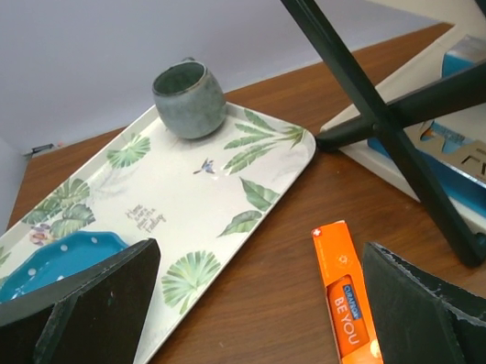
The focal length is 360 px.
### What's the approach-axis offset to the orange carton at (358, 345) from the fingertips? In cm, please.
About 2.0 centimetres

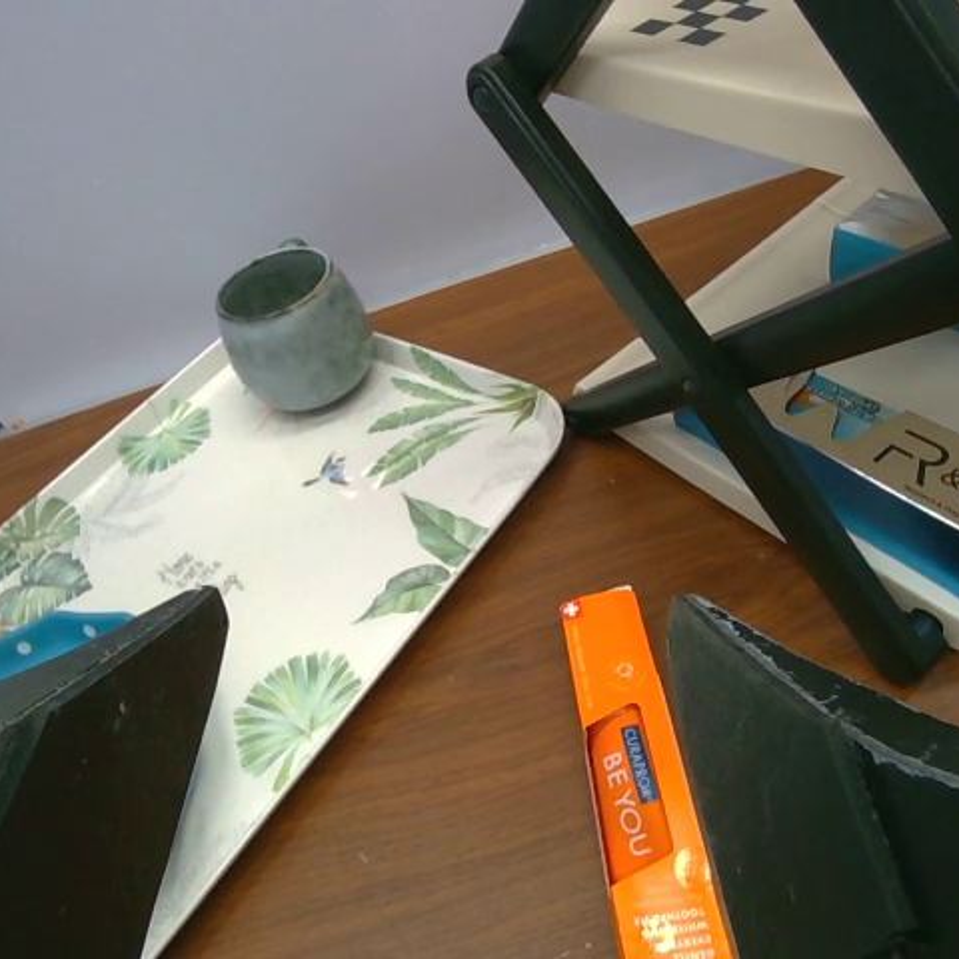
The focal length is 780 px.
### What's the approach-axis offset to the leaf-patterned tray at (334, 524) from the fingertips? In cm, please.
About 21.5 centimetres

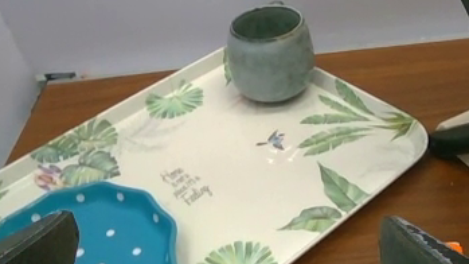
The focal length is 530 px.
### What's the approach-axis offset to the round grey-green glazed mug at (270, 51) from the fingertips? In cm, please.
About 34.6 centimetres

